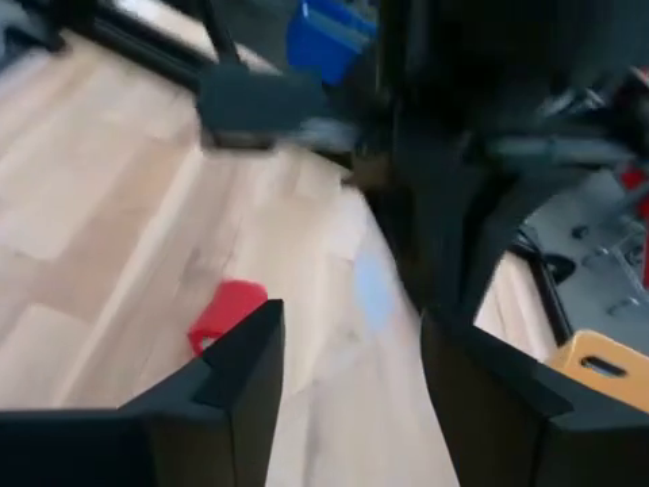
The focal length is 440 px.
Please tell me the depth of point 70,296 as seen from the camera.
317 mm
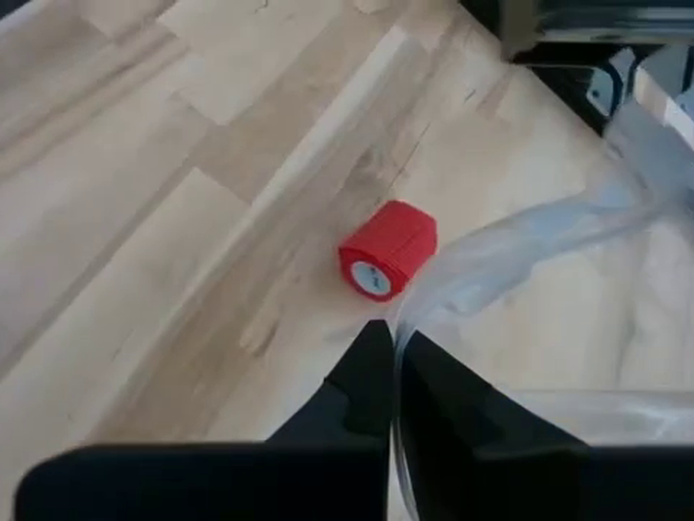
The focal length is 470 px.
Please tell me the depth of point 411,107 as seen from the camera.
413 mm
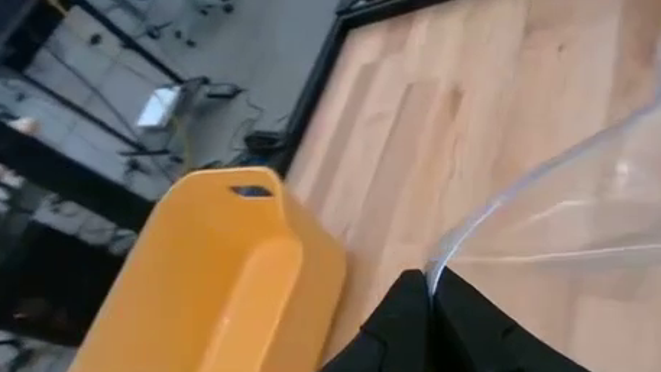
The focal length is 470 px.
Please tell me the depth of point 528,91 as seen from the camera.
420 mm
